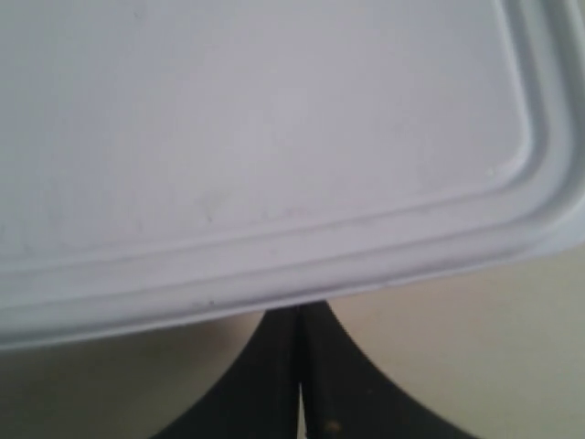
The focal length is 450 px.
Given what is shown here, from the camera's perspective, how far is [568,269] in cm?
14.2

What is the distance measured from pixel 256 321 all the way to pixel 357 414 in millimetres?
82

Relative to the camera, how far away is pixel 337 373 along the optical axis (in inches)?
3.09

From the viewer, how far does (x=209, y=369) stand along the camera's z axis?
0.466ft

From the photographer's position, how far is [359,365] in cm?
8.1

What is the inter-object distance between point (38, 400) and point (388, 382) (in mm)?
120

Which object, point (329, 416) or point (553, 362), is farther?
point (553, 362)

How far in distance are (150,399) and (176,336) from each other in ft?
0.066

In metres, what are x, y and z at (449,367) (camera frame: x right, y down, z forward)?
(0.048, 0.050, 0.137)

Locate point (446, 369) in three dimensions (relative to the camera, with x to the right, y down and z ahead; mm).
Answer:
(47, 50, 137)

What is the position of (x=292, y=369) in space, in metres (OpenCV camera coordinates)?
(0.000, 0.032, 0.087)

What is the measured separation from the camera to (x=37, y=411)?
0.464ft

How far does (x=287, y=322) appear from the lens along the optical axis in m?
0.099

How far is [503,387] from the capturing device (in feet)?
0.443

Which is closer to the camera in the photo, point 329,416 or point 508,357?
point 329,416

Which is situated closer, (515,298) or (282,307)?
(282,307)

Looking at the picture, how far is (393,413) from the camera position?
66 millimetres

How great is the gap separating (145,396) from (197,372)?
0.017m

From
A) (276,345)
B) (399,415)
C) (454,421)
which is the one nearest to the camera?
(399,415)

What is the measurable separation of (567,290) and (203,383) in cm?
11.6

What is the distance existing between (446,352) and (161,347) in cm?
8.9

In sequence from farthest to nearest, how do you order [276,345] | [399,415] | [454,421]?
[454,421]
[276,345]
[399,415]

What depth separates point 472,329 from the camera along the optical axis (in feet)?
0.458
